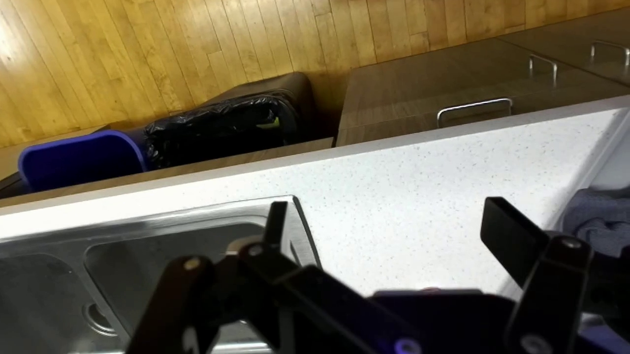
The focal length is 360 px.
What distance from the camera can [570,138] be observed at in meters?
0.413

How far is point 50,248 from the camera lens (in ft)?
1.991

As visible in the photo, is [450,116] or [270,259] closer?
[270,259]

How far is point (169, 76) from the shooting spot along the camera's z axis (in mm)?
1353

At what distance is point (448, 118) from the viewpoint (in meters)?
0.531

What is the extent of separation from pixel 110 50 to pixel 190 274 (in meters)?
1.517

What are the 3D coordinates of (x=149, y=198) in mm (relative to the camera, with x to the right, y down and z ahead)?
(-248, 38, 528)

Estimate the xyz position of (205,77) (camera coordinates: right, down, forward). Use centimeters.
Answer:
(-42.1, -35.5, 133.9)

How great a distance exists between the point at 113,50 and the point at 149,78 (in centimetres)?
15.4

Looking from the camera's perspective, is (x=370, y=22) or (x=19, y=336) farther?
(x=370, y=22)

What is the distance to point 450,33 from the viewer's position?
3.788 feet

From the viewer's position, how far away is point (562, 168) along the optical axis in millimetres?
430

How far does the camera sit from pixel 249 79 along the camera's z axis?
4.328ft

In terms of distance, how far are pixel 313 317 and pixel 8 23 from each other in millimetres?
1794

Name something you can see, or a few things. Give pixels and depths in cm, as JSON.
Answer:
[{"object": "purple bin", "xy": [81, 160], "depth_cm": 100.2}]

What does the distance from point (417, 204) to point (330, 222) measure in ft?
0.400

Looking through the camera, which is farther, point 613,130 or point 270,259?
point 613,130

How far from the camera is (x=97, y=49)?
1342 mm
